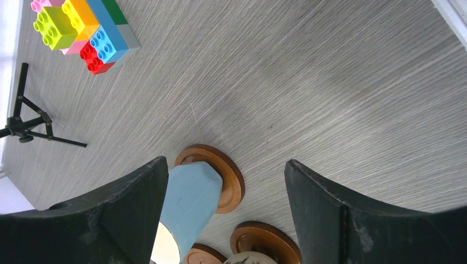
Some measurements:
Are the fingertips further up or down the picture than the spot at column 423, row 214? Up.
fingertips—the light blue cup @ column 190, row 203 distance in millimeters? ~123 mm.
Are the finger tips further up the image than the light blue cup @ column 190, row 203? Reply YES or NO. YES.
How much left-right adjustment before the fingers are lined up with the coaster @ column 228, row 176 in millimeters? Right: 1 mm.
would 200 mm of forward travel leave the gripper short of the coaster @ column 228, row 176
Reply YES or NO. NO.
